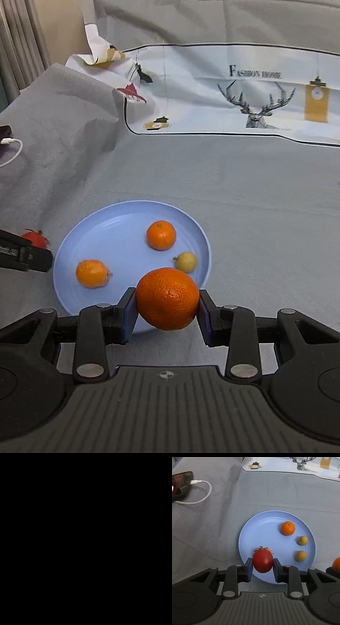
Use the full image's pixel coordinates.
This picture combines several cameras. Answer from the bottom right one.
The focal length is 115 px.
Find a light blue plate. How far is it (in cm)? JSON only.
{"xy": [260, 528], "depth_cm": 30.8}
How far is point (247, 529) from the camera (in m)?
0.29
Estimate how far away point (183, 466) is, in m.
0.19
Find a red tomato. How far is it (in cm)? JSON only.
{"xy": [263, 561], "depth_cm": 13.4}
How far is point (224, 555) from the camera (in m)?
0.26
